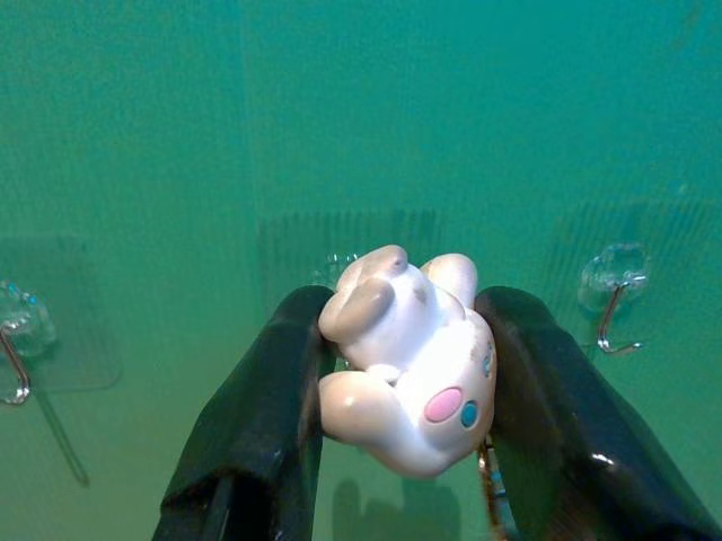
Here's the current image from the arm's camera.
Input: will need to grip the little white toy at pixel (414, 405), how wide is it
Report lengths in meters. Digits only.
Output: 0.025
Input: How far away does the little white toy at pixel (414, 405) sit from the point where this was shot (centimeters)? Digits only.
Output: 7.4
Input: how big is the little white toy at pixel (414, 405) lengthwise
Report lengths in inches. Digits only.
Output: 1.4
